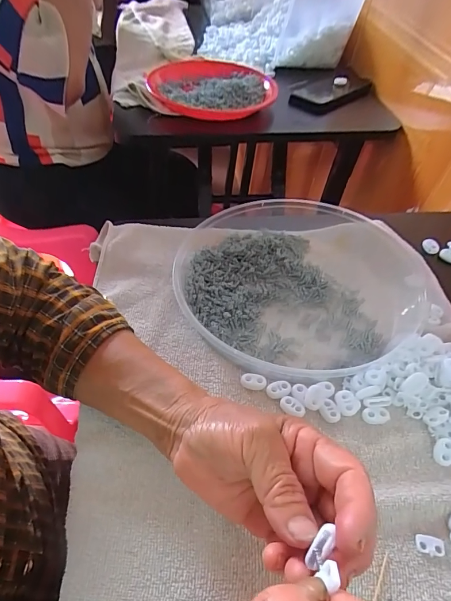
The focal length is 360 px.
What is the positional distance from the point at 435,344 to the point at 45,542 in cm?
40.9

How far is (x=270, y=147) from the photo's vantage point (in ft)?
2.530

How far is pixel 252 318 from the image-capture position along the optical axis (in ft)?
1.212

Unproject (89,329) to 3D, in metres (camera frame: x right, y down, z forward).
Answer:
(-0.105, 0.025, 0.264)

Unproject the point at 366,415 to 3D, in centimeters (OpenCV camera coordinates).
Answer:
(11.7, 10.1, 30.1)

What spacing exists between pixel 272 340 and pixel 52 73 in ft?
2.171

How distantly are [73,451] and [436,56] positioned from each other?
0.997 metres

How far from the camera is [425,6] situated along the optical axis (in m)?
0.832

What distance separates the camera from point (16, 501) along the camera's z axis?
26.0 centimetres

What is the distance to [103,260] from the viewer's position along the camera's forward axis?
1.375 feet

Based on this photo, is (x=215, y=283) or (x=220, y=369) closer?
(x=220, y=369)

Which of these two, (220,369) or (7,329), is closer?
(7,329)

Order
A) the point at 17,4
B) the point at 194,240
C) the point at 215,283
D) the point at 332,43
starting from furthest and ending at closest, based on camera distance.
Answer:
the point at 332,43
the point at 17,4
the point at 194,240
the point at 215,283

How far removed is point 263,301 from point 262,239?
3.66 inches

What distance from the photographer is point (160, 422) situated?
0.223 m

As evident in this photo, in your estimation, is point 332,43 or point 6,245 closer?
point 6,245

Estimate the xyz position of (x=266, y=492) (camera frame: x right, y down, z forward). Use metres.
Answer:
(0.021, 0.097, 0.164)

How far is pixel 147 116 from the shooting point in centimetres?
77.2

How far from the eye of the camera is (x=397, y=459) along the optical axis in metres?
0.276

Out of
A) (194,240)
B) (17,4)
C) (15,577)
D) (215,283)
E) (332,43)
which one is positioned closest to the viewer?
(15,577)

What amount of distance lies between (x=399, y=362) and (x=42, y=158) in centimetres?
87.6

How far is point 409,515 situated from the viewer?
0.787ft

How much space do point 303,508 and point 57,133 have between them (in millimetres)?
968
